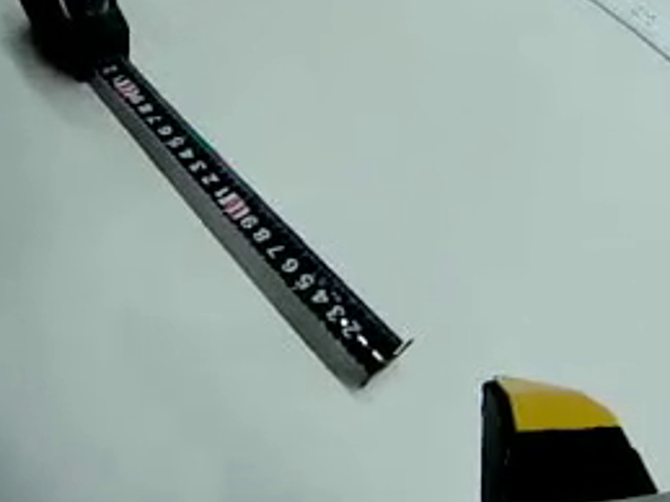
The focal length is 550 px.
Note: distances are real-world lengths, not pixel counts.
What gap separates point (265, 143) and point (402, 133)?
76mm

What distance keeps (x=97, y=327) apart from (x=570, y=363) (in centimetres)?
22.3

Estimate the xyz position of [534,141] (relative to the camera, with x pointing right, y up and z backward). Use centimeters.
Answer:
(12.0, 5.9, -30.9)

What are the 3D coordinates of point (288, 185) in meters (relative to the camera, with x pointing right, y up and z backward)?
(-0.023, 0.033, -0.274)

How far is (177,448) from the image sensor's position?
21.2 cm

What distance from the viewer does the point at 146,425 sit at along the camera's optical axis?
0.214 meters

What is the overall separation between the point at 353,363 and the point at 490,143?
153mm

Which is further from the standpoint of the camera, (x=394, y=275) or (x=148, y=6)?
(x=148, y=6)

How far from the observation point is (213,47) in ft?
1.014

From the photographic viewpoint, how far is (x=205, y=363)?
0.230m

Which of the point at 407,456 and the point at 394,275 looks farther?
the point at 394,275

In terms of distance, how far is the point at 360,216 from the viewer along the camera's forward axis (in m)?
0.272

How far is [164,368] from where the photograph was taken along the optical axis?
0.741 ft

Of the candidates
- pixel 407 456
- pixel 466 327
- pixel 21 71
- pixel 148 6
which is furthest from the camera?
pixel 148 6

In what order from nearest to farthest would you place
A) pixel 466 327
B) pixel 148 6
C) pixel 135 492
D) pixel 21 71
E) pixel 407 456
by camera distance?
pixel 135 492 → pixel 407 456 → pixel 466 327 → pixel 21 71 → pixel 148 6

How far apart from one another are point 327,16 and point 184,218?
0.170 m

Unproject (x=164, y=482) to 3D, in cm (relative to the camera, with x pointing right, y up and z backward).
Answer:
(-6.3, -9.8, -20.5)

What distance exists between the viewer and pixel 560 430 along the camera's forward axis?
0.093 meters

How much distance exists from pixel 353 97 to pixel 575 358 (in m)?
0.188

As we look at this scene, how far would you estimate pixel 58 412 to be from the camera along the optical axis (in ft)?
0.685

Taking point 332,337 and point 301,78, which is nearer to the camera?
point 332,337

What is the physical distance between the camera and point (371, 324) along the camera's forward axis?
0.231m

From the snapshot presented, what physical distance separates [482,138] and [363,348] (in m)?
0.147
